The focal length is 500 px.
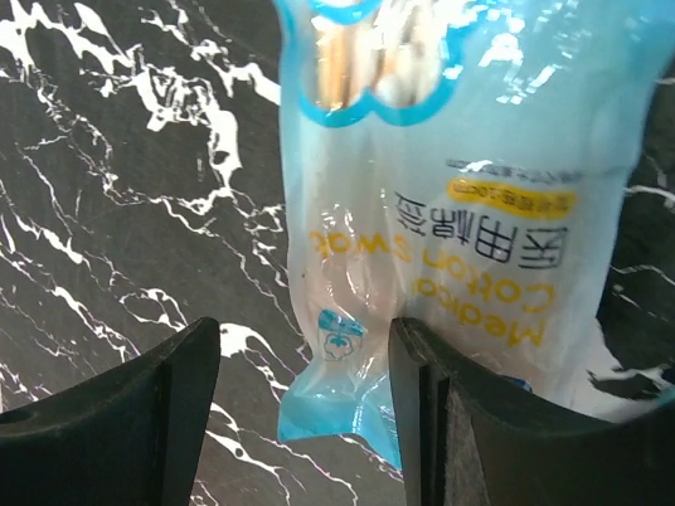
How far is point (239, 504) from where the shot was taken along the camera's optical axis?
0.244 m

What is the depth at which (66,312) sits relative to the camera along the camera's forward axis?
26.5 centimetres

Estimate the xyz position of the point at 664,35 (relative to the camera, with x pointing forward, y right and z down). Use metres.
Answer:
(0.087, 0.057, -0.038)

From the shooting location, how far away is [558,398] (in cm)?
13.0

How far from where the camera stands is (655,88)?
10.0 cm

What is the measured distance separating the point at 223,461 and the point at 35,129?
0.176 m

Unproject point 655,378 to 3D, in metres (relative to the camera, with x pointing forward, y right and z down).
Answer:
(0.119, 0.077, 0.030)

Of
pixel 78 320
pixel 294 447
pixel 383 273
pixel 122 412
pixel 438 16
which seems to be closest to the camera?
pixel 122 412

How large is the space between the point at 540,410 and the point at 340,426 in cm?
9.7

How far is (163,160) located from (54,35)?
0.065 m

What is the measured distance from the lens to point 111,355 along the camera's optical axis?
25.6 centimetres

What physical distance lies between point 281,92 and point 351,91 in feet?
0.084

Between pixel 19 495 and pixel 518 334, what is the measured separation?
10.5 centimetres

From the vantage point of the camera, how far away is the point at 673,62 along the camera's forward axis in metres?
0.097

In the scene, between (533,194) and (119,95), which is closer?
(533,194)

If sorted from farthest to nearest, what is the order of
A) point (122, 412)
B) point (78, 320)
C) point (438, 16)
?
point (78, 320) > point (438, 16) > point (122, 412)

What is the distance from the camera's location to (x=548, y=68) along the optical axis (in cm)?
9.3

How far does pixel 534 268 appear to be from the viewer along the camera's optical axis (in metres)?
0.110

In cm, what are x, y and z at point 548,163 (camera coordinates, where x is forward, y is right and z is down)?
(9.8, 4.1, -1.8)

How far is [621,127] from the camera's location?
3.73 inches

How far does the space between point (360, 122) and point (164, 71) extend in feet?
0.287

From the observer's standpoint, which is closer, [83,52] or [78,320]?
[83,52]

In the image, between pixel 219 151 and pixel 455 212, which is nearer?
pixel 455 212
